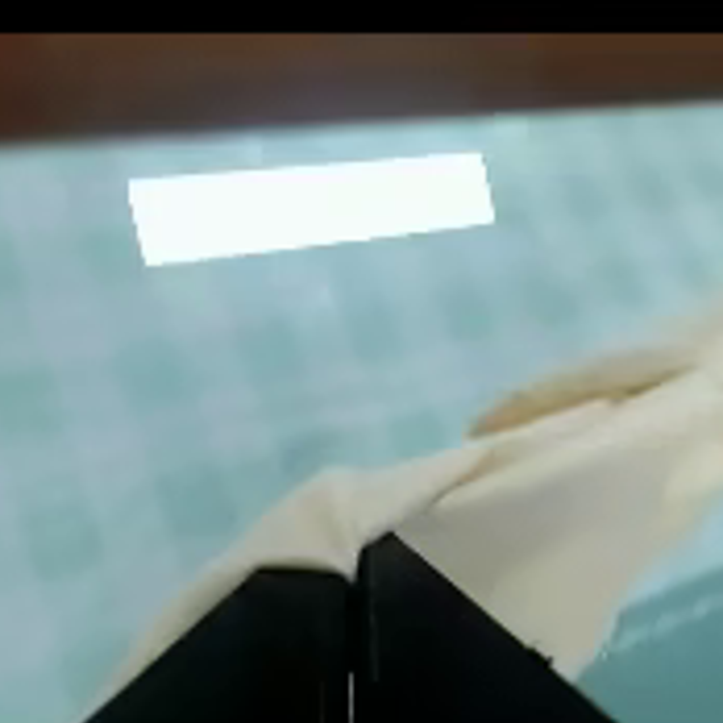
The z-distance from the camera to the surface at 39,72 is six hundred sixty-nine millimetres.
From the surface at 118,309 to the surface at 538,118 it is four hundred sixteen millimetres.
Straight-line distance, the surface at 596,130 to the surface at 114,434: five hundred seven millimetres.
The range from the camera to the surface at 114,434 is five hundred seventy-two millimetres.
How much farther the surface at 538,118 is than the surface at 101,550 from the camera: three hundred four millimetres.
